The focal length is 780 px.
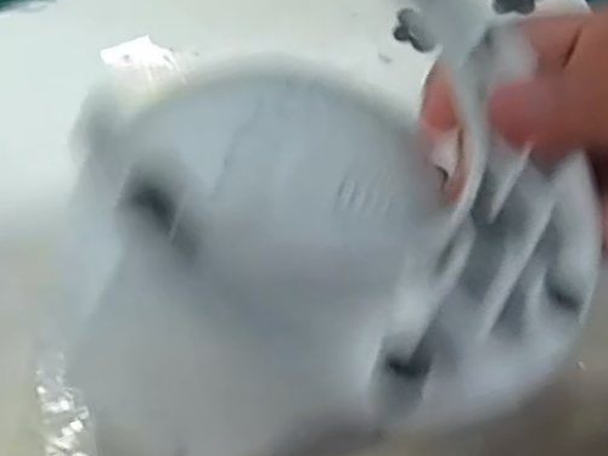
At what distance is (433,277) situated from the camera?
0.543 ft

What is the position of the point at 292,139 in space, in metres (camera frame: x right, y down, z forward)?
(-0.003, -0.022, 0.189)

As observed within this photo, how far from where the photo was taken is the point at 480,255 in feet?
0.55

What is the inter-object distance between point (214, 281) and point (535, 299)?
0.07 m

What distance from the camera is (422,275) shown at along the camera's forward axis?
16.6 cm

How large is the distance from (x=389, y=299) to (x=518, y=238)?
3.6 centimetres

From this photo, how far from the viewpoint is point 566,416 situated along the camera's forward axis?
29.3cm

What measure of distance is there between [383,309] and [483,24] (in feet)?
0.27

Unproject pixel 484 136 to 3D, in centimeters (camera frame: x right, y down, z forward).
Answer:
(4.2, -2.1, 18.1)

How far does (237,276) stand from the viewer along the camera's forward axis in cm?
14.8

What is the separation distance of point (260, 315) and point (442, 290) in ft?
0.13

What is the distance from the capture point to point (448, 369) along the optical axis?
0.16 m

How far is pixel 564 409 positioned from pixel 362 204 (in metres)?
0.16

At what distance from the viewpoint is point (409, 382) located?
0.15 metres

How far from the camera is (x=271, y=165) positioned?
183 mm

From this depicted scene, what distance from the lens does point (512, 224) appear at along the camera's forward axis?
176 mm

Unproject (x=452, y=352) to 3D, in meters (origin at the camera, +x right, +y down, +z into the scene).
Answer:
(0.031, 0.025, 0.161)

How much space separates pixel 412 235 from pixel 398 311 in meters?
0.02
